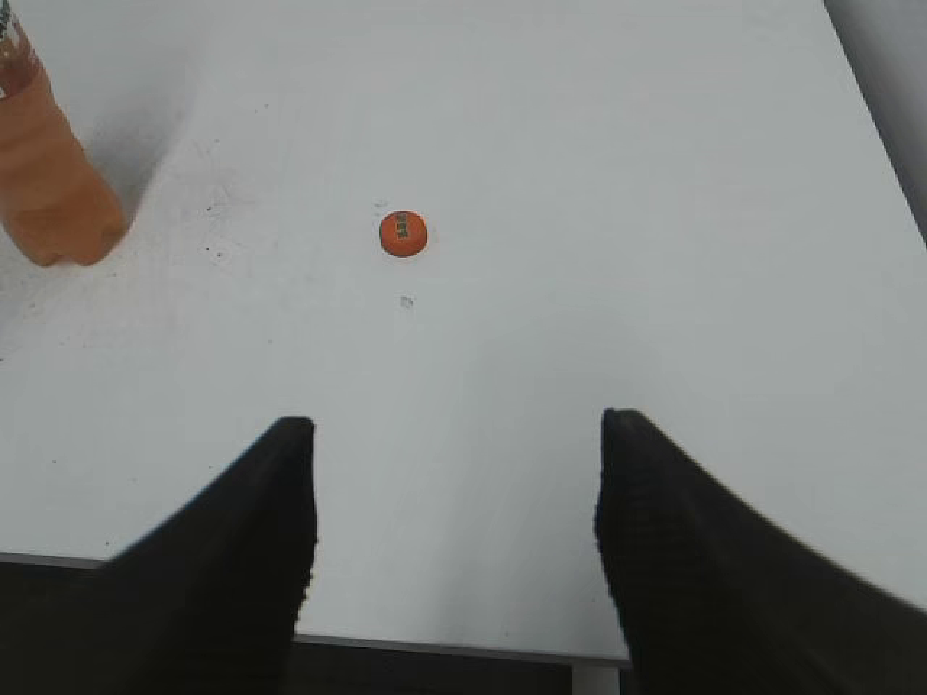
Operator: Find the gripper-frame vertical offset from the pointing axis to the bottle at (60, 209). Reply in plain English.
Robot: In the gripper's own frame, the vertical correction needed to align with the bottle at (60, 209) is 0.036 m down.
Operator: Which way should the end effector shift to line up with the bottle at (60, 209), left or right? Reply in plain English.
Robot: Should be left.
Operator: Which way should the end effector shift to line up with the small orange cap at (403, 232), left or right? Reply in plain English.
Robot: For the small orange cap at (403, 232), it's left.
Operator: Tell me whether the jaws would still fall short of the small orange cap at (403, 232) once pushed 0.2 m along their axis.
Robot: Yes.
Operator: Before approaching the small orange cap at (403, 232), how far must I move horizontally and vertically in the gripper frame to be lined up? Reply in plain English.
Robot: You'd move 0.029 m to the left and 0.058 m down.
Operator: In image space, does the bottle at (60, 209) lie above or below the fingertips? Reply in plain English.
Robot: The bottle at (60, 209) appears above the fingertips in the picture.
